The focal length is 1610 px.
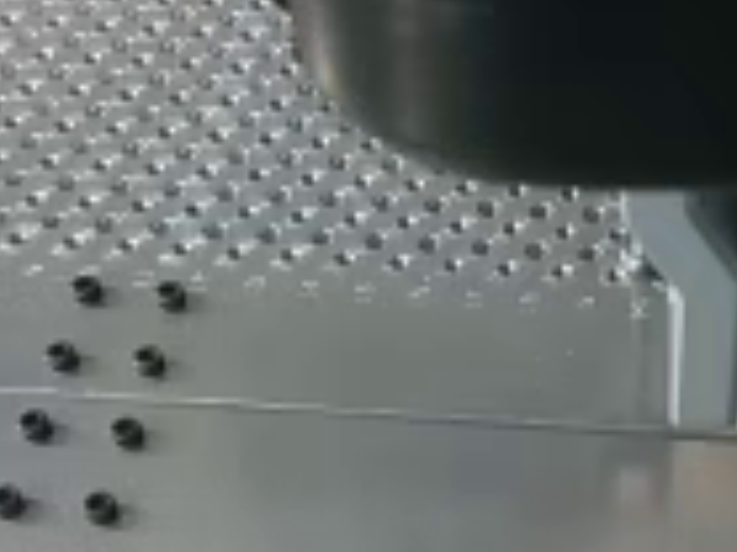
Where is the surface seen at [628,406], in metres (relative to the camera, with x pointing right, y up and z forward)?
(0.088, -0.044, 0.541)

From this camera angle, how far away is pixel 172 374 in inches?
22.47

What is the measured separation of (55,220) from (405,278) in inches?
5.30

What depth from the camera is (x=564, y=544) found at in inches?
20.00

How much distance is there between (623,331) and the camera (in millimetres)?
564

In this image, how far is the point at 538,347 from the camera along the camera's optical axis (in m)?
0.563

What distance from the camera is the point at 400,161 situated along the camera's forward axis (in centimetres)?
63.2

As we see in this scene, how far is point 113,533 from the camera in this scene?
52.9 centimetres

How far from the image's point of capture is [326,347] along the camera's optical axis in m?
0.573

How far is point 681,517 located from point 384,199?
0.179 meters

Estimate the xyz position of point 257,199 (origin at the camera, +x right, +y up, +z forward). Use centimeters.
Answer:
(-4.1, 2.9, 62.4)

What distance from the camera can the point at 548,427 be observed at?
0.539m

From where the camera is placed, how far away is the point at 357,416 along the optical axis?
55.1 cm

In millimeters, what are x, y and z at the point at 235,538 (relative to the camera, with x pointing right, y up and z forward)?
(-42, -84, 524)
